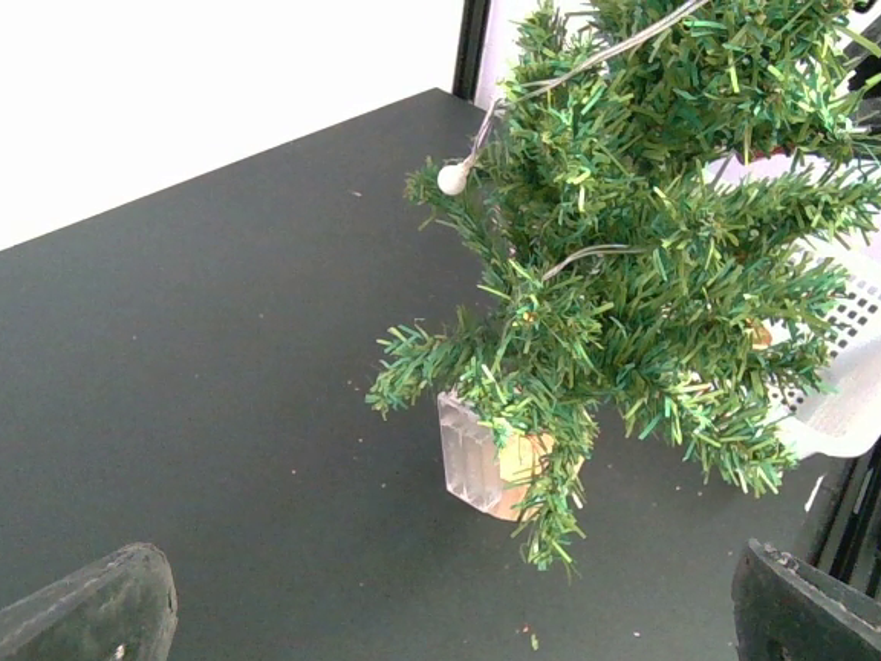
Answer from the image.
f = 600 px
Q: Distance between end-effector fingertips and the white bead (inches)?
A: The white bead is 10.2 in away.
